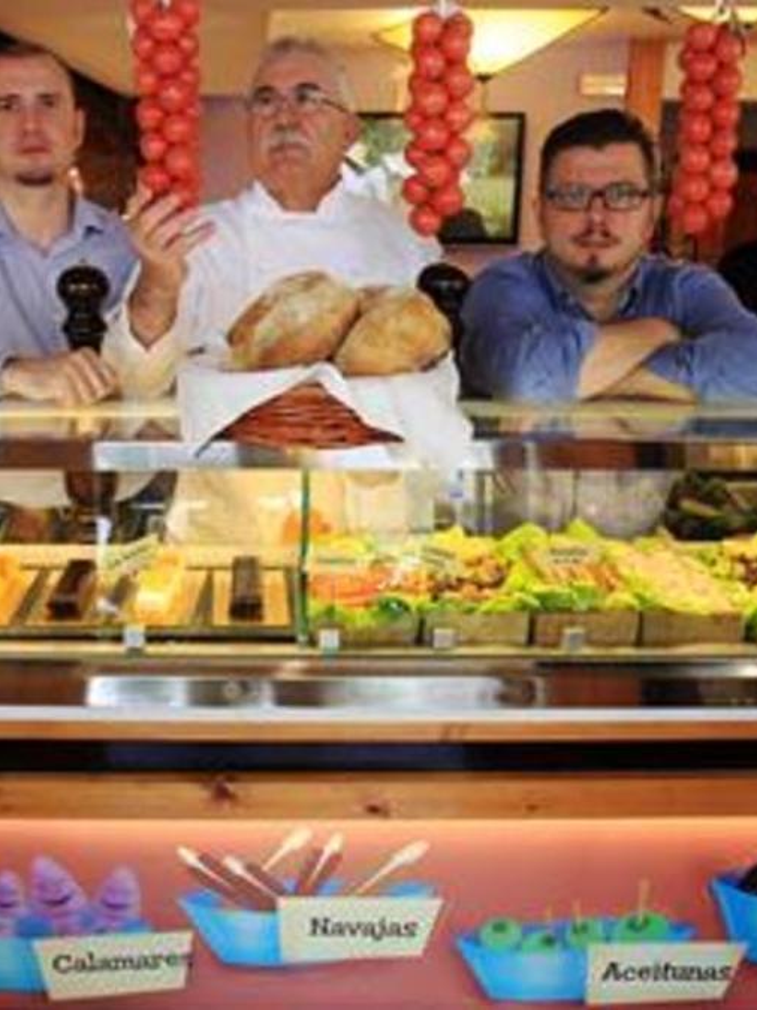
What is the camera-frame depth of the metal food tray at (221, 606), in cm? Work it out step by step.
Edge pixels: (195, 610), (297, 610)
Actual size across the view ≈ 19.8 cm
Size in the image = 297 - 195 = 102 px
Focal length ≈ 1250 px
Depth = focal length × actual size / size in the image = 1250 × 19.8 / 102 = 242.6 cm
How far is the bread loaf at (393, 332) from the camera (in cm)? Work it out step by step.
Edge pixels: (336, 349), (451, 349)
Actual size across the view ≈ 21.4 cm
Size in the image = 451 - 336 = 115 px
Depth = focal length × actual size / size in the image = 1250 × 21.4 / 115 = 232.6 cm
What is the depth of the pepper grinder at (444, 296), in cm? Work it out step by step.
Edge pixels: (419, 275), (460, 346)
Actual size across the view ≈ 15.9 cm
Size in the image = √((460 - 419)² + (346 - 275)²) = 82 px
Depth = focal length × actual size / size in the image = 1250 × 15.9 / 82 = 242.4 cm
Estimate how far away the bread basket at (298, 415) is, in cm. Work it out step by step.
Edge pixels: (222, 435), (393, 436)
Actual size across the view ≈ 31.1 cm
Size in the image = √((393 - 222)² + (436 - 435)²) = 171 px
Depth = focal length × actual size / size in the image = 1250 × 31.1 / 171 = 227.3 cm
